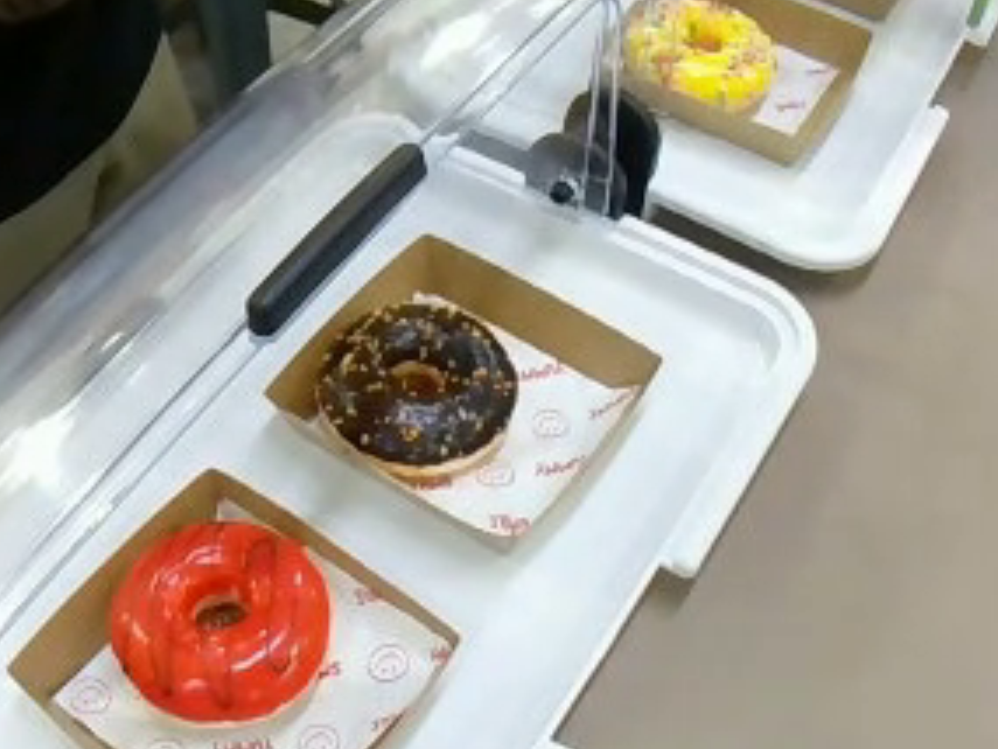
distance from the chocolate donut located at (418, 386) to the red glazed donut located at (222, 607) is roughly 14.2 cm
In camera coordinates, the red glazed donut located at (222, 607) has a depth of 51.8 cm.
From the image, the width of the red glazed donut located at (222, 607) is estimated at 9.0 cm.
